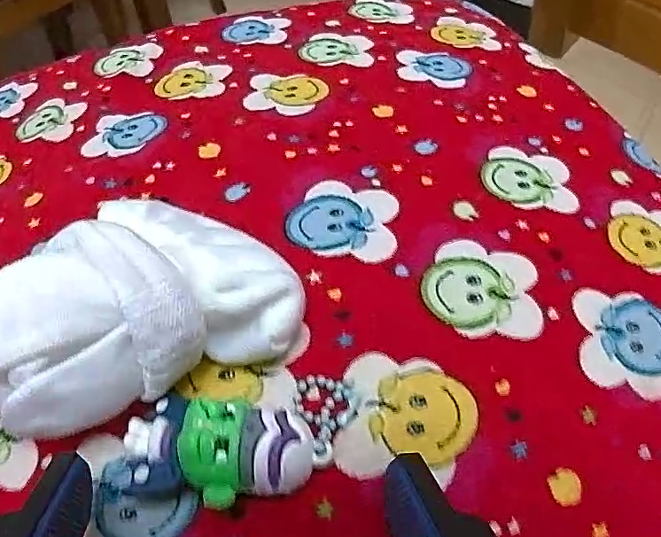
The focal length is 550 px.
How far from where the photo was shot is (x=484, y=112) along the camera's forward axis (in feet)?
0.728

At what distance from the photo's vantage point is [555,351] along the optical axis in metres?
0.142

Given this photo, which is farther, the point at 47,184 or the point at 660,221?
the point at 47,184

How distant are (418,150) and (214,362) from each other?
0.370 feet

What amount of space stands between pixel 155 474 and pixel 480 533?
0.072 meters

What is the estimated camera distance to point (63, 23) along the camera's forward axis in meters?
1.425

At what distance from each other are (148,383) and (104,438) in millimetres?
24

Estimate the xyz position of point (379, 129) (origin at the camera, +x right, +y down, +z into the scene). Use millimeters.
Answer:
(20, -55, 212)

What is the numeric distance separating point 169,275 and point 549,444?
0.329 feet

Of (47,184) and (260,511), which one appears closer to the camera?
(260,511)

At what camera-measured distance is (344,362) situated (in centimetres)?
14.1

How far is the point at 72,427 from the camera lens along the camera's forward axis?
11.2 centimetres

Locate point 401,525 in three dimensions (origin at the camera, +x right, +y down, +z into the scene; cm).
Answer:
(1.5, 5.0, 9.9)

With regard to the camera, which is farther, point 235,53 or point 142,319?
point 235,53

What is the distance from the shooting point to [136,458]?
0.383 ft

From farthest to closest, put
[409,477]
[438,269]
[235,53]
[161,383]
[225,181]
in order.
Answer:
[235,53]
[225,181]
[438,269]
[161,383]
[409,477]

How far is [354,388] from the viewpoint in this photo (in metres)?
0.136

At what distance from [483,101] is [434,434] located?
157 millimetres

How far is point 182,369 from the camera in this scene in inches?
4.97

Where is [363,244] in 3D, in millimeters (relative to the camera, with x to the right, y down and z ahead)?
(10, -8, 171)

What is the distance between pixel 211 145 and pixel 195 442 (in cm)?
13.2

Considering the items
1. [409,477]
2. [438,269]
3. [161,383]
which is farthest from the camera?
[438,269]

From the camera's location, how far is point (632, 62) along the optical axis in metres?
1.431
